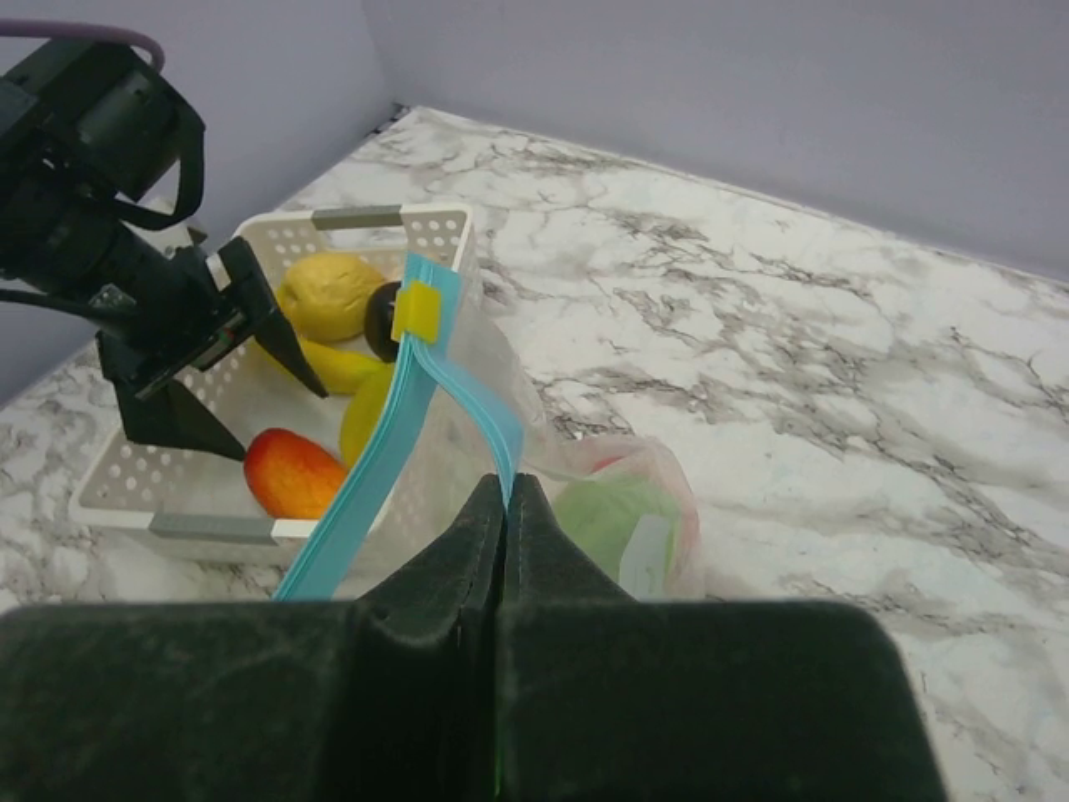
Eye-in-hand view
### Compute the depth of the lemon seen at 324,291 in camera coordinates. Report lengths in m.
Around 0.513 metres

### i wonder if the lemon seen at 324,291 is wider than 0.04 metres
Yes

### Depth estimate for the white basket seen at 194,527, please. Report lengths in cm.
Around 38.0 centimetres

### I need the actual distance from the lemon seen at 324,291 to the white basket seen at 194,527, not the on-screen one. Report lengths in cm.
Around 21.0 centimetres

